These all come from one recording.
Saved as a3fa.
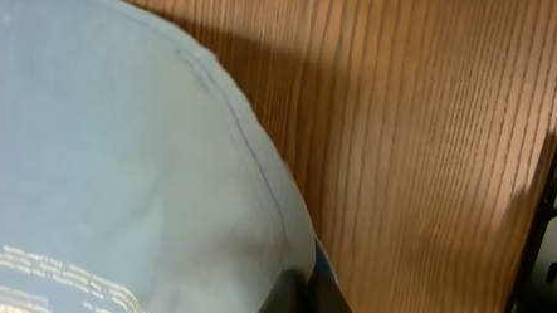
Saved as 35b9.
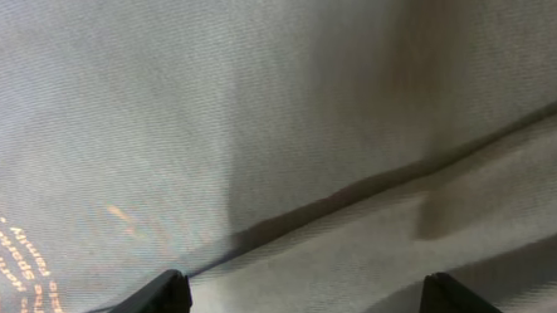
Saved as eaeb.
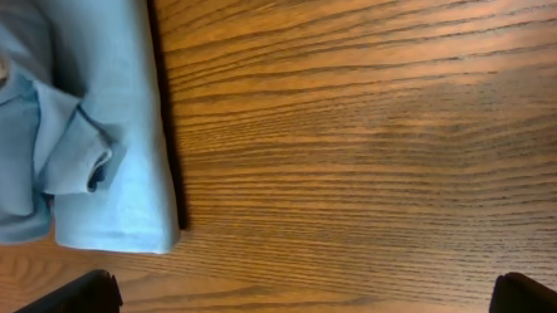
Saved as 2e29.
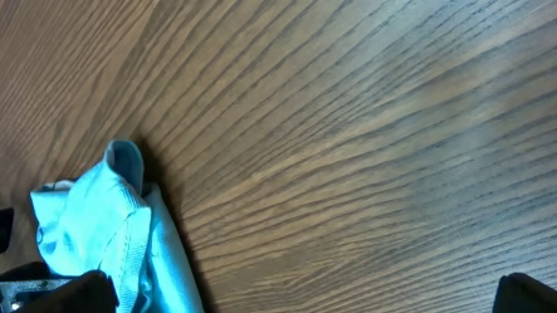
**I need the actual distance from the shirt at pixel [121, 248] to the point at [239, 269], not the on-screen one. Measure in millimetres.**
Approx. 84 mm.

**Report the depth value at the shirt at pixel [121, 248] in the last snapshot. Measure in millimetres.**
Approx. 295 mm.

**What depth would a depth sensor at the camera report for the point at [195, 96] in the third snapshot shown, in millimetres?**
Approx. 254 mm.

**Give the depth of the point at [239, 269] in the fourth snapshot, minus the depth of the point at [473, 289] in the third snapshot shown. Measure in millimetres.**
107 mm.

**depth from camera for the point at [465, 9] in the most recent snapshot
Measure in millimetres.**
Approx. 164 mm.

